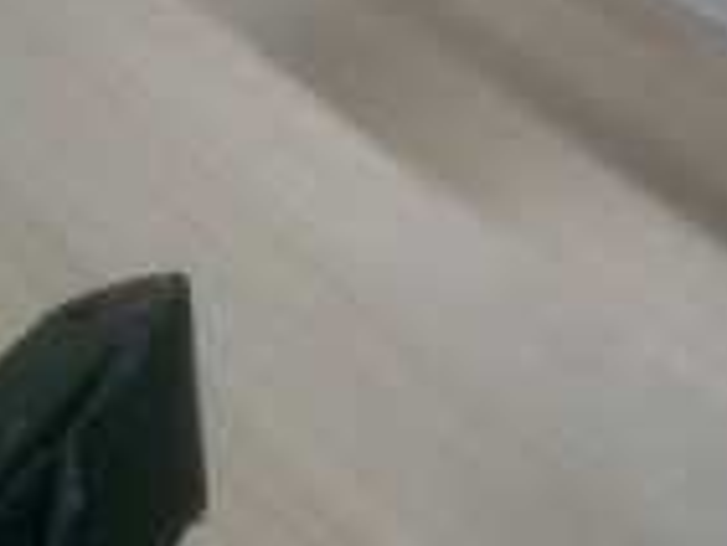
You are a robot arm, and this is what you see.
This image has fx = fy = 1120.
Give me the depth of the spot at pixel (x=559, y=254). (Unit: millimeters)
That's 186 millimeters.
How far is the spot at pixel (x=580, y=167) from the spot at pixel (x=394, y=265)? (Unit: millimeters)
Somewhere around 37 millimeters.
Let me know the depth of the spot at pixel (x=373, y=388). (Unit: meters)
Close to 0.183 meters.
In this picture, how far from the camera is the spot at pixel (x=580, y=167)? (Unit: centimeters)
19.3 centimeters, roughly.
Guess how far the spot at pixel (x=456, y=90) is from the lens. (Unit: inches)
I'd say 8.0 inches.
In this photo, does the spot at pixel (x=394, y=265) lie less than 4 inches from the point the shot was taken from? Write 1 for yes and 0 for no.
0
